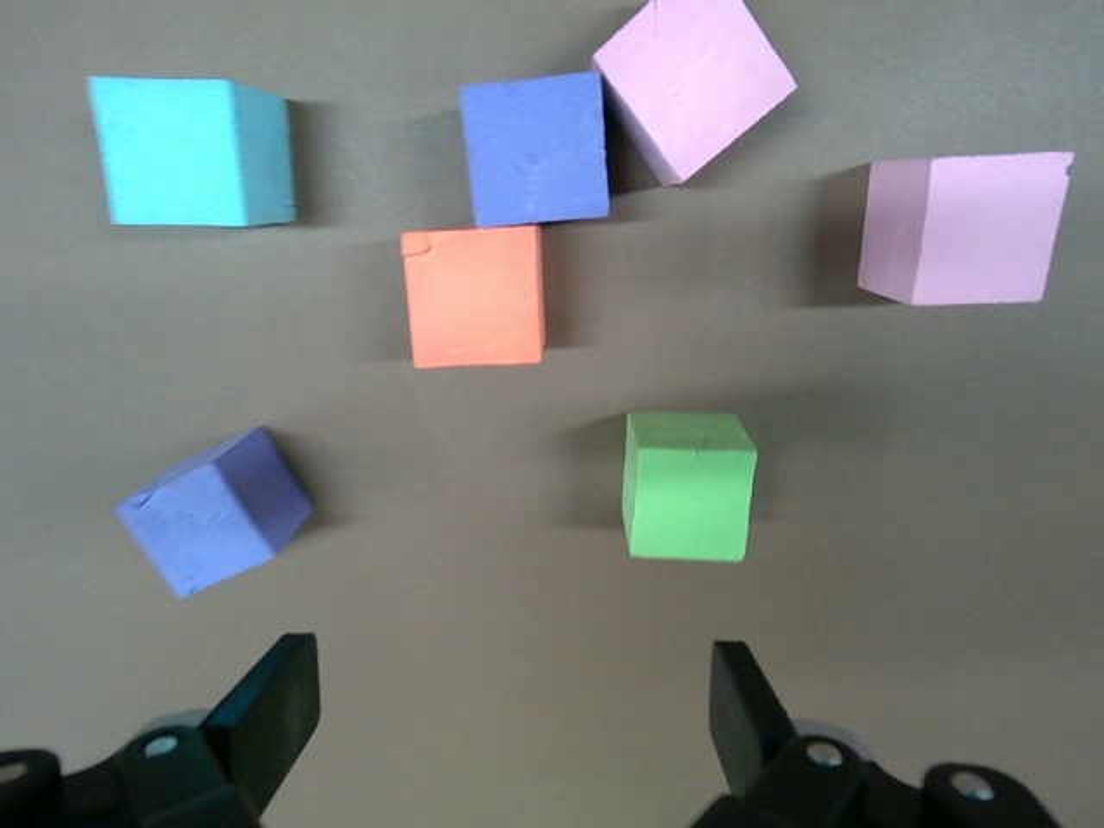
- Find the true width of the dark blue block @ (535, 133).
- 5.7 centimetres
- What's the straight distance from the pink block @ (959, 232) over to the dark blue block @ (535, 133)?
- 19.1 centimetres
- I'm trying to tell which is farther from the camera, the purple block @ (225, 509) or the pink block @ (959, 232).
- the purple block
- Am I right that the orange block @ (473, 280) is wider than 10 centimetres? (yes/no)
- no
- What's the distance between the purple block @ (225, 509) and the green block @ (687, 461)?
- 23.5 centimetres
